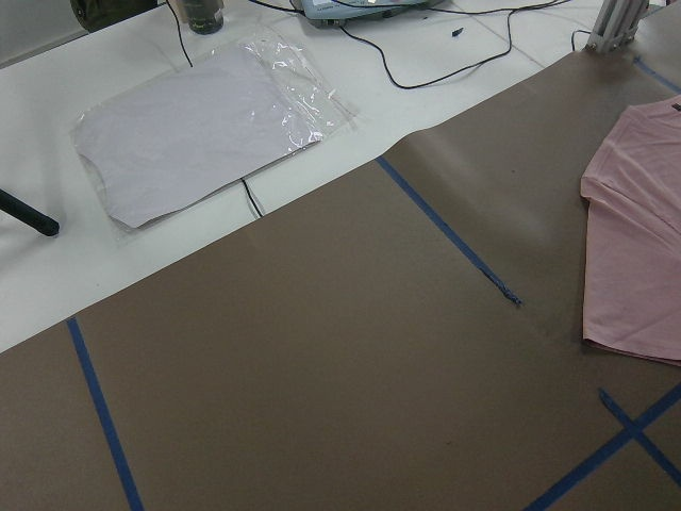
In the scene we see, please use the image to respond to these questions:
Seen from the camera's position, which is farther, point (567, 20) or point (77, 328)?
point (567, 20)

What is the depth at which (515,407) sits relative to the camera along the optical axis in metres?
0.456

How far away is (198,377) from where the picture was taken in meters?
0.490

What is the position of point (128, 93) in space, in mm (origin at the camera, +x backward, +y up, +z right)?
(-882, 295, -380)

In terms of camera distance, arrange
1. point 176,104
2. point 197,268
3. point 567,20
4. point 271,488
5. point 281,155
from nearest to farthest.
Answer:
1. point 271,488
2. point 197,268
3. point 281,155
4. point 176,104
5. point 567,20

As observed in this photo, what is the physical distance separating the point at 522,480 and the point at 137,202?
0.624m

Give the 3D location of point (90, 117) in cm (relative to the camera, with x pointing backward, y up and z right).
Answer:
(-85.5, 24.4, -43.2)

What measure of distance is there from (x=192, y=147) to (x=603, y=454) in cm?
69.0

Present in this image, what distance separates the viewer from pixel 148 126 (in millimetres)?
830

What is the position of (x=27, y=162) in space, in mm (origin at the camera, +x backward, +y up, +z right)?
(-810, 158, -515)

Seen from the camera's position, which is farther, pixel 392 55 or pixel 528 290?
pixel 392 55

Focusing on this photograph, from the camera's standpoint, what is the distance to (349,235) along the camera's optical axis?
568 mm

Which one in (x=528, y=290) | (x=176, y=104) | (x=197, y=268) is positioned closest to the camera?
(x=528, y=290)

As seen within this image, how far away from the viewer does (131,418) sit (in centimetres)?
47.3

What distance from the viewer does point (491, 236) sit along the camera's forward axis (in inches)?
21.83

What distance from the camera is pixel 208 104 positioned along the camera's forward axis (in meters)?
0.849

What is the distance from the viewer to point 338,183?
0.610m

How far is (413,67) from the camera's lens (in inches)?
34.51

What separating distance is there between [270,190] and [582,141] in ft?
1.412

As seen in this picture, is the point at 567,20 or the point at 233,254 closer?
the point at 233,254

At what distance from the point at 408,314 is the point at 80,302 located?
0.442 m

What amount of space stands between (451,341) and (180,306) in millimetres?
288

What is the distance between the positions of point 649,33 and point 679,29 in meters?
0.047
